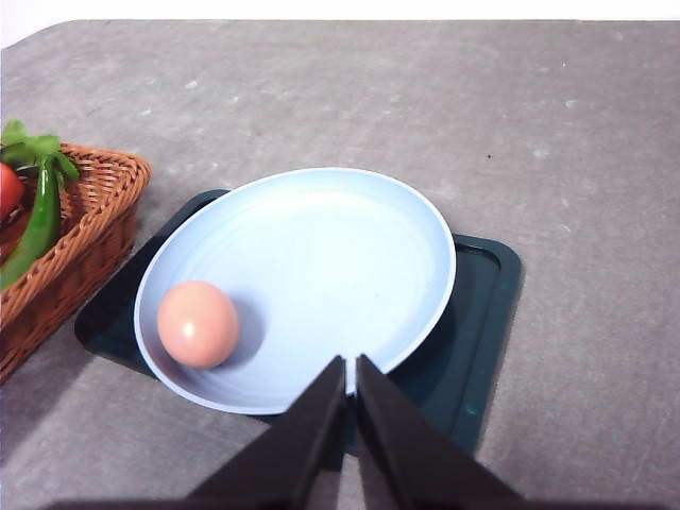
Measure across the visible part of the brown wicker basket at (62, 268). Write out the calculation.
Physical size ≈ 15.0 cm
Edges: (32, 351), (115, 152)
Size in the image = √((115 − 32)² + (351 − 152)²) = 216 px
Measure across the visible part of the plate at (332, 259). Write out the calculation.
Physical size ≈ 19.2 cm
Edges: (135, 332), (452, 246)
Size in the image = √((452 − 135)² + (332 − 246)²) = 328 px
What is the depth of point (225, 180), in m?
0.427
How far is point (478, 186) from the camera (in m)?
0.374
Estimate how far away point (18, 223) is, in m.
0.395
